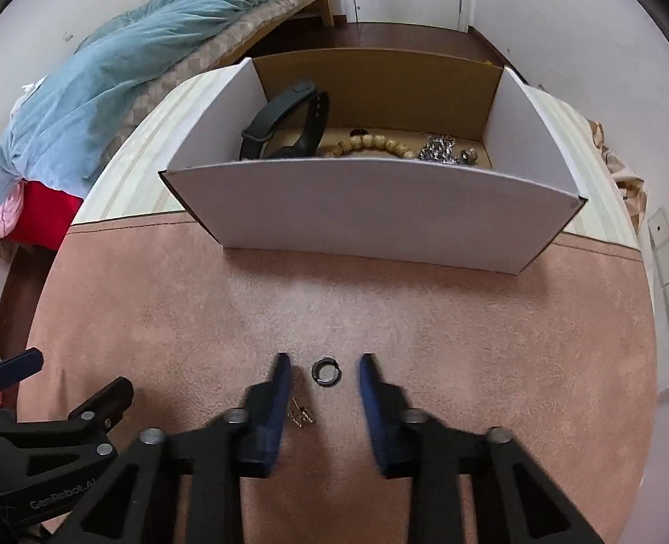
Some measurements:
the spot at pixel (372,274) depth (from camera) (mm): 148
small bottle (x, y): not in this picture
box visible: 1
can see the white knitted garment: 0
